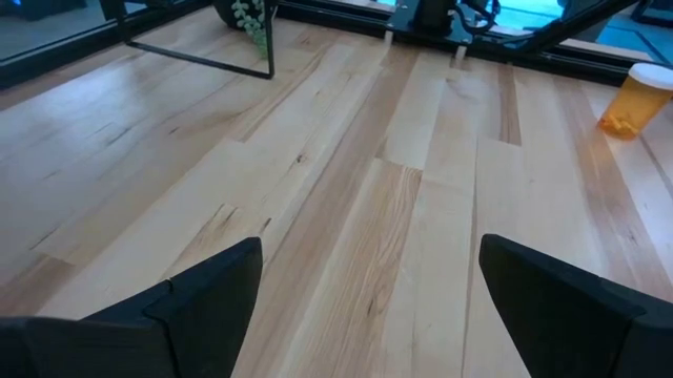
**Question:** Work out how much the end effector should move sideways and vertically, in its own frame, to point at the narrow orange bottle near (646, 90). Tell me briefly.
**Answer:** The gripper should go 0.291 metres right and 0.036 metres up.

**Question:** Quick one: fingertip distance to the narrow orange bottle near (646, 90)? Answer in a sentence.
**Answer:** The gap from the gripper tips to the narrow orange bottle near (646, 90) is around 0.385 metres.

